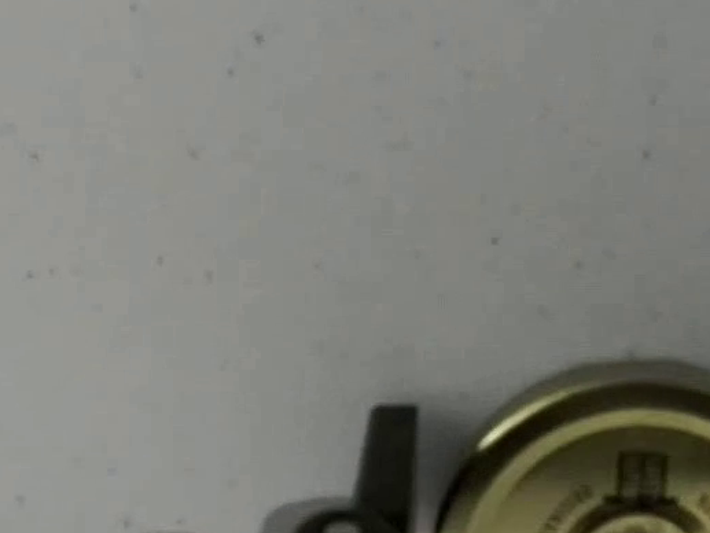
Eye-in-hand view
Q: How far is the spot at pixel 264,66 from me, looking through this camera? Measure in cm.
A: 15.8 centimetres.
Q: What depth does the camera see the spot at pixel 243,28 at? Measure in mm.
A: 157 millimetres.
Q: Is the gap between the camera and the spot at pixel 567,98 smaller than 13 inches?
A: Yes.
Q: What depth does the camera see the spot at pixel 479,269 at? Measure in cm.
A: 15.7 centimetres.
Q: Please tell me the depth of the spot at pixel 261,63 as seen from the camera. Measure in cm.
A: 15.8 centimetres.
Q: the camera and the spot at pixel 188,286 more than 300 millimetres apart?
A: No.
